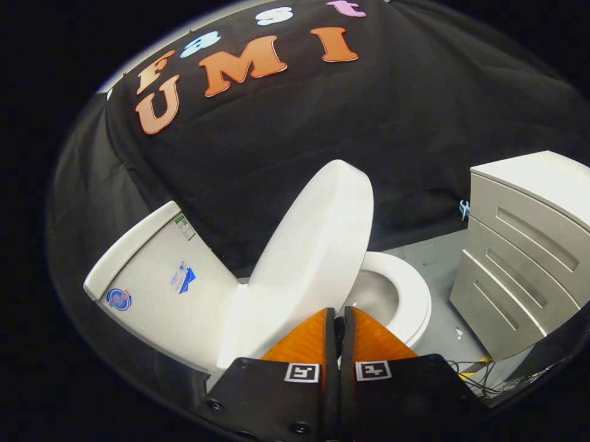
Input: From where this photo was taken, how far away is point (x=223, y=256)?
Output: Close to 127.5 cm.
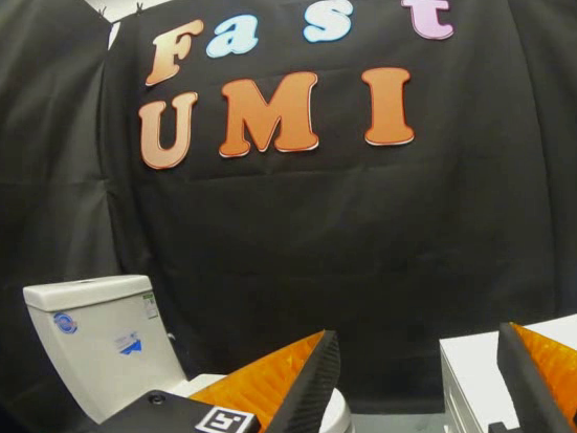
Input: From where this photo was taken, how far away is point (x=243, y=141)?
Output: Close to 131.4 cm.
